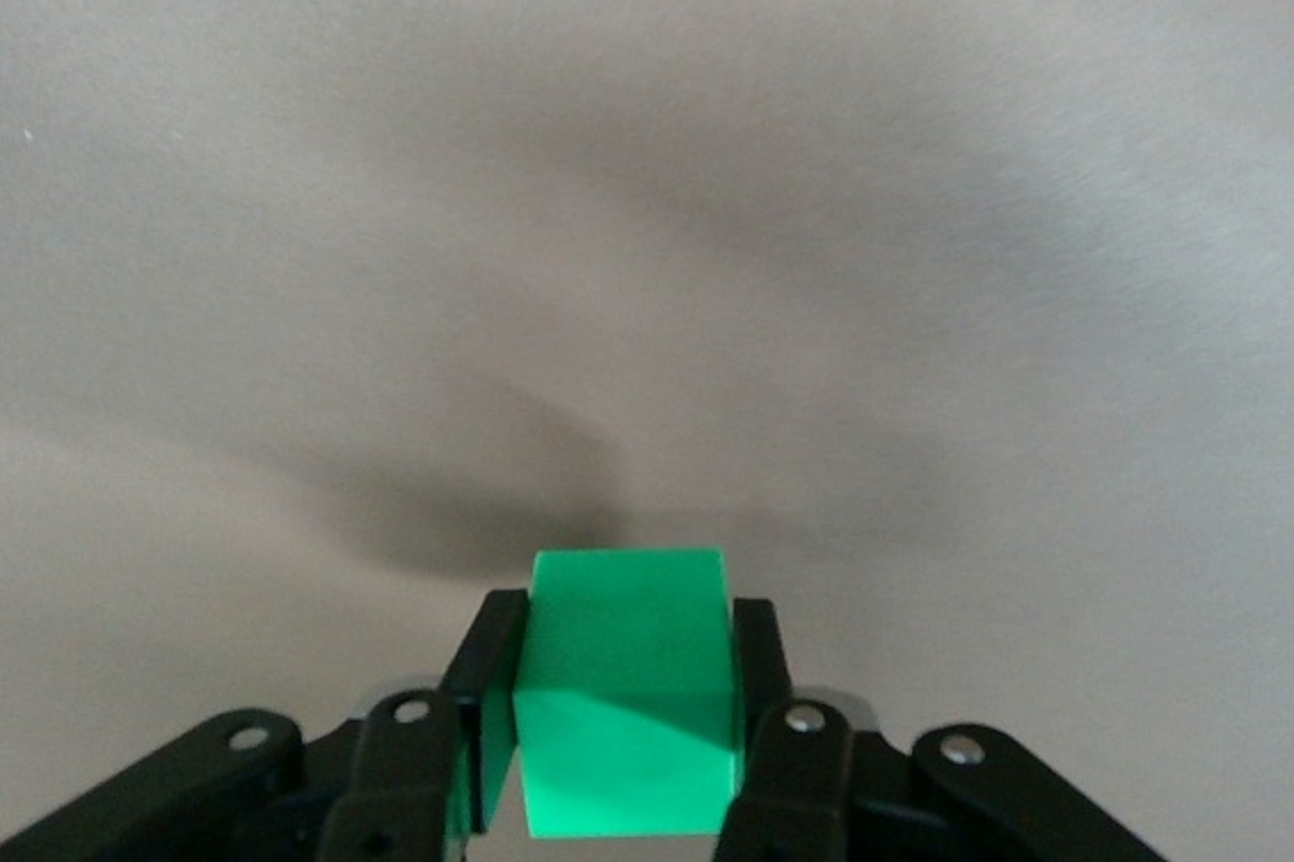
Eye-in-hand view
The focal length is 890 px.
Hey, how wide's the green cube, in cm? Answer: 3.3 cm or so.
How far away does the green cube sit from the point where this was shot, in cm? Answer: That's 13.4 cm.
